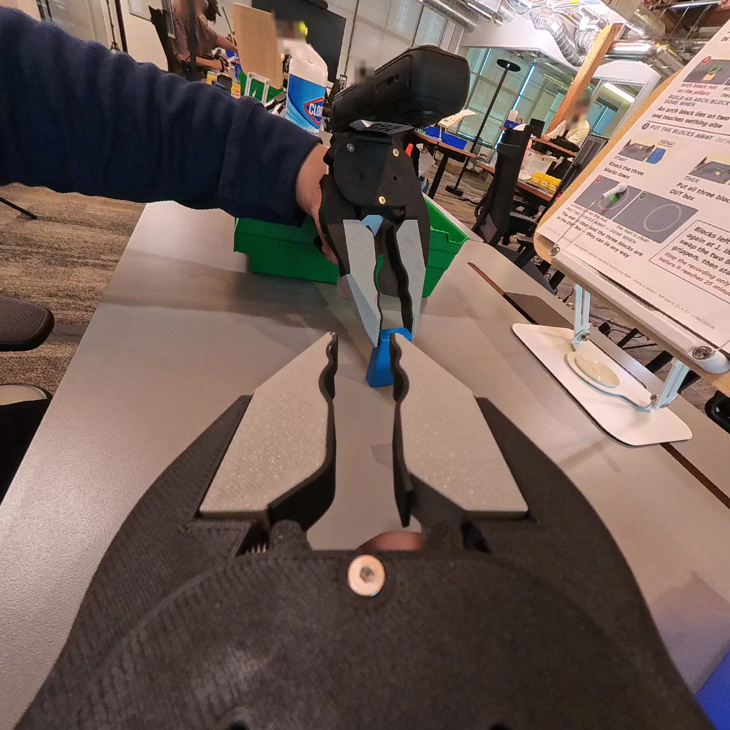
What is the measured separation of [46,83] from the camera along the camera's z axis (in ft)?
0.740

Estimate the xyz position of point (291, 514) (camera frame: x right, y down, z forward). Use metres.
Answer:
(-0.016, 0.032, 0.066)

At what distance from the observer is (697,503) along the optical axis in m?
0.309

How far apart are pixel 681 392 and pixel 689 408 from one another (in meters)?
2.440

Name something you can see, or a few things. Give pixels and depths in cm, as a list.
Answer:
- white base plate [592,391]: 40.8 cm
- tilted instruction board [652,177]: 33.3 cm
- green bin [276,253]: 37.0 cm

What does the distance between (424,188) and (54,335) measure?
4.346 metres

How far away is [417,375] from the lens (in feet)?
0.341

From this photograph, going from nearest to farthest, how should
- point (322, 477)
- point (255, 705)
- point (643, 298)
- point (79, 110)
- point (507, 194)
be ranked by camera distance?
point (255, 705) < point (322, 477) < point (79, 110) < point (643, 298) < point (507, 194)

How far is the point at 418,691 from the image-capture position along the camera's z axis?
39 mm

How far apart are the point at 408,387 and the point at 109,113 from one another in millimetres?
332

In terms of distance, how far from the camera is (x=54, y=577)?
144 millimetres

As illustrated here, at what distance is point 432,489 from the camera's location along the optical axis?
0.067 metres

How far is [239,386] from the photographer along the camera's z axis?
0.836 ft

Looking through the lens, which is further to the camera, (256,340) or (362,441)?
(256,340)

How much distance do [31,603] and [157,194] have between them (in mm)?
317

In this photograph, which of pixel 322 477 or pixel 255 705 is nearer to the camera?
pixel 255 705

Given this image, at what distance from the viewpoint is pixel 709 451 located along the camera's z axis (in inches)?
15.22

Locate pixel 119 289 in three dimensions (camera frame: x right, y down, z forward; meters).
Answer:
(-0.239, -0.073, 0.299)
